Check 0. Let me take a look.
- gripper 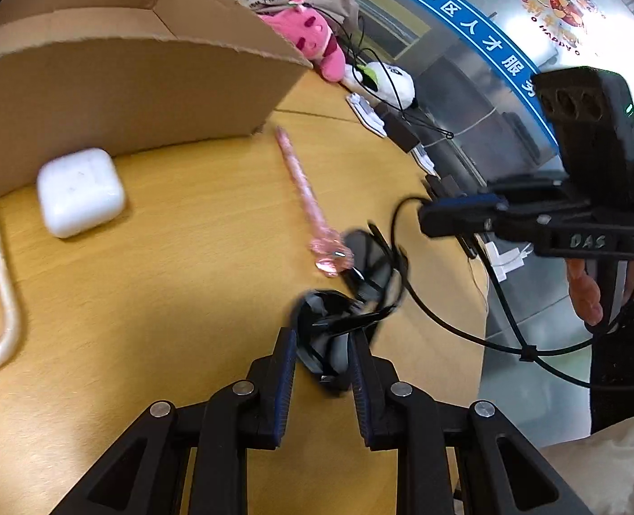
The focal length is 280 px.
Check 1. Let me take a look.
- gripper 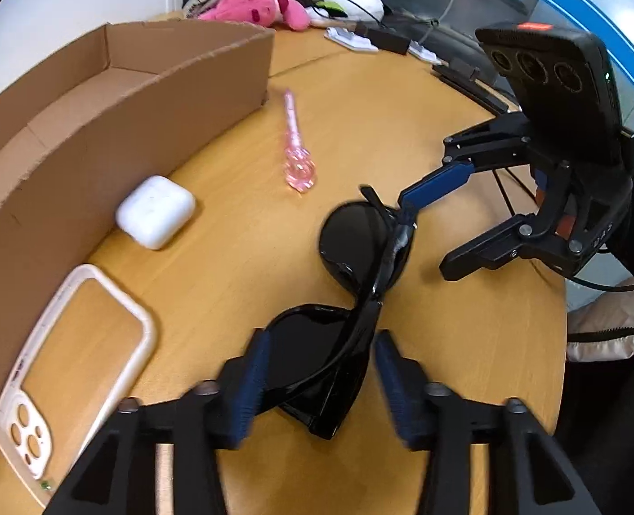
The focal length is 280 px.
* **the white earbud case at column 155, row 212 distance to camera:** 14 cm.
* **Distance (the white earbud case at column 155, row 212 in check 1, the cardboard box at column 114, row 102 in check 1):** 7 cm.
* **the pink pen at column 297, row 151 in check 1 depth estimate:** 19 cm.
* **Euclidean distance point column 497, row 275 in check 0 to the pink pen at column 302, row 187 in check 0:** 56 cm.
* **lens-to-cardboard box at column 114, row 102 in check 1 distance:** 9 cm.
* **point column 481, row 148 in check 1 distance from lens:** 16 cm.
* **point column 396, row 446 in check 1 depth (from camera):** 11 cm.
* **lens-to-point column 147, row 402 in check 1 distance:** 10 cm.
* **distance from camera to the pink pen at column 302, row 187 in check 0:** 22 cm.
